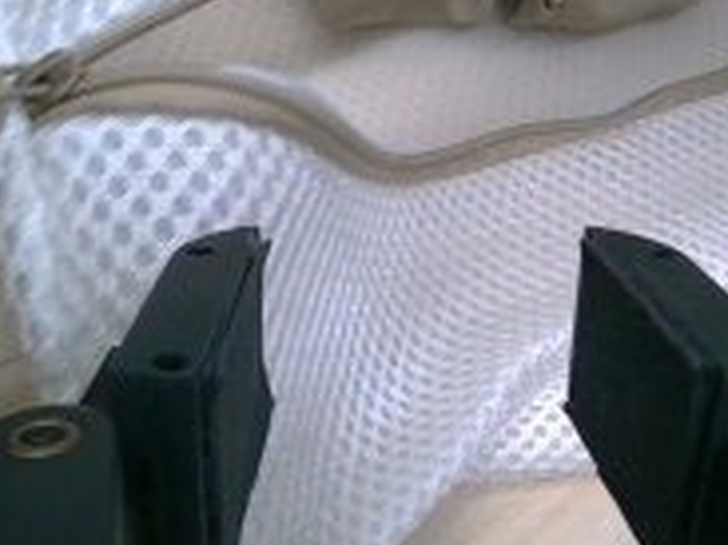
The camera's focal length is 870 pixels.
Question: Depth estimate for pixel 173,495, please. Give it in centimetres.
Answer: about 7.7 centimetres

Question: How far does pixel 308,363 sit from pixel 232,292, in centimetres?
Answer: about 6.3 centimetres

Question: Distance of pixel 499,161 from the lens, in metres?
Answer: about 0.196 metres

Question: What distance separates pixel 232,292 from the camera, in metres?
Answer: about 0.090 metres

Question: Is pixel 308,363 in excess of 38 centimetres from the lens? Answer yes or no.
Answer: no

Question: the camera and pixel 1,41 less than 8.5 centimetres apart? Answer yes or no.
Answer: no

